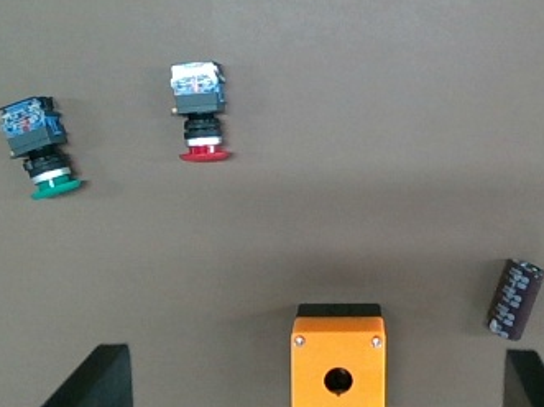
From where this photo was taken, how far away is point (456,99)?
50.7 centimetres

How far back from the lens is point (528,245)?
52.6 centimetres

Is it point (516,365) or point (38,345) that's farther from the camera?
Point (38,345)

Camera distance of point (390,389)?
56.7 centimetres

